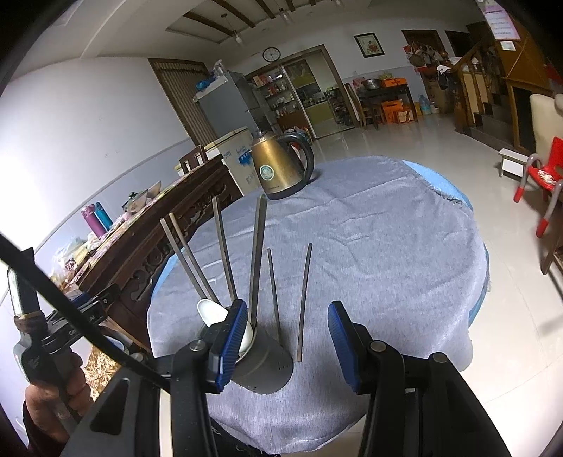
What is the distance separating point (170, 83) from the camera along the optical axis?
6.583ft

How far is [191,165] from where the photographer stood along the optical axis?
156.3 centimetres

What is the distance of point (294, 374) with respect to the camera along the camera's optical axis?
240 millimetres

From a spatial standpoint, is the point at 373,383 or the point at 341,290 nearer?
the point at 373,383

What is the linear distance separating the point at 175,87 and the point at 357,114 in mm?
3503

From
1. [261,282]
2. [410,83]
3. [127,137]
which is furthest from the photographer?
[410,83]

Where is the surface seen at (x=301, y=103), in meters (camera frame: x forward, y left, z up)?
(3.931, -0.341, 3.153)

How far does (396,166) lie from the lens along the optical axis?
0.543 meters

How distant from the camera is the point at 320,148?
11.150 feet

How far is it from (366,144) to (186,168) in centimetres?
241.3

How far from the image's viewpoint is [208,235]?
0.722 m

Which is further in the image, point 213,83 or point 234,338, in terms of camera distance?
point 213,83

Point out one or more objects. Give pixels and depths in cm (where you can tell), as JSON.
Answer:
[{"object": "grey cloth", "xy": [369, 246], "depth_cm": 35.9}, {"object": "grey cylindrical utensil holder", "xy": [267, 366], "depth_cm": 20.1}, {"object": "red chair", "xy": [543, 172]}]

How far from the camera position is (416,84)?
2.881 m

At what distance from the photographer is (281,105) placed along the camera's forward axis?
3.992 m

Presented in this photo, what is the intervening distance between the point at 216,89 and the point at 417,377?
3.426 m

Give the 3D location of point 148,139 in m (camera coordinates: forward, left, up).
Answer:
(1.695, 1.416, 1.125)

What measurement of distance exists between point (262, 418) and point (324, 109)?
5.286 metres
